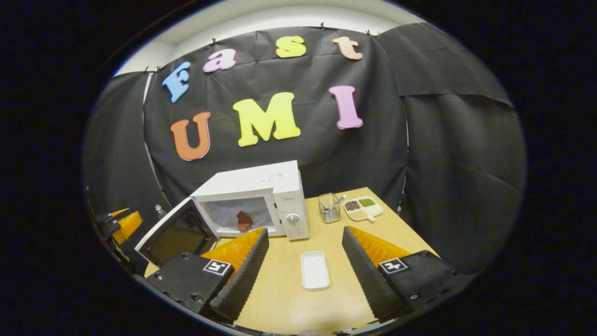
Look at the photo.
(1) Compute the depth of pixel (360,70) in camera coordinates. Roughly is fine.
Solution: 25 in from the camera.
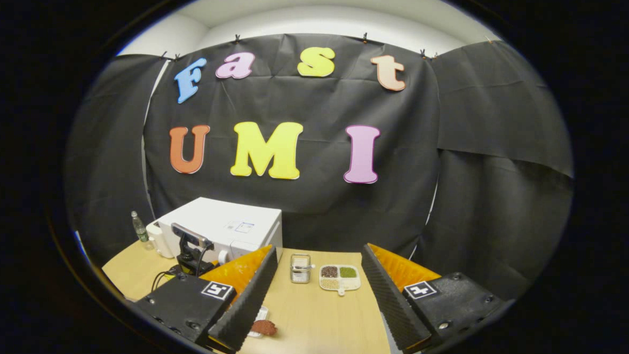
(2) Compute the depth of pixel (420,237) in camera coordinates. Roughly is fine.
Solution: 30 in from the camera.
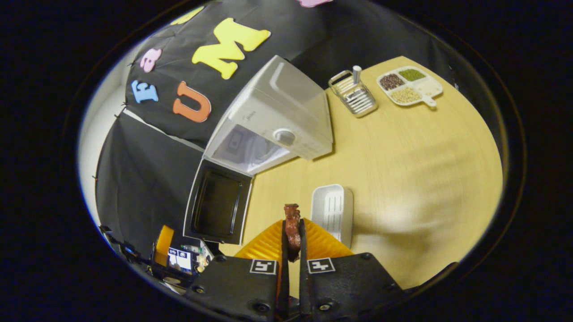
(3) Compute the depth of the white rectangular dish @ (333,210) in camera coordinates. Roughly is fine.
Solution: 11 in from the camera.
